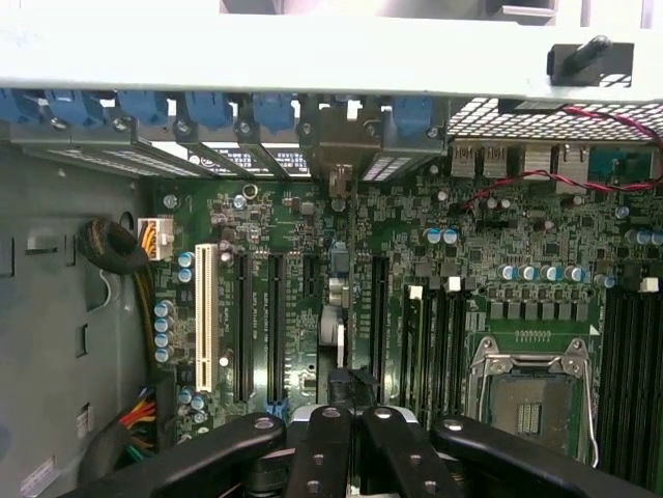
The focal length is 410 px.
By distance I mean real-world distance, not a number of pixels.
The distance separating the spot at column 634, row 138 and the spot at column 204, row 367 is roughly twenty-six centimetres.
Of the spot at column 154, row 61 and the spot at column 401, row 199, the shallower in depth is the spot at column 154, row 61.
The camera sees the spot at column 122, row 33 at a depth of nine centimetres.
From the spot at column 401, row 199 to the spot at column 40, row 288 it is eighteen centimetres.
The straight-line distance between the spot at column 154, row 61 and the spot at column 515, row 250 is twenty-two centimetres.
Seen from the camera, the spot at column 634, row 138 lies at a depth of twenty centimetres.
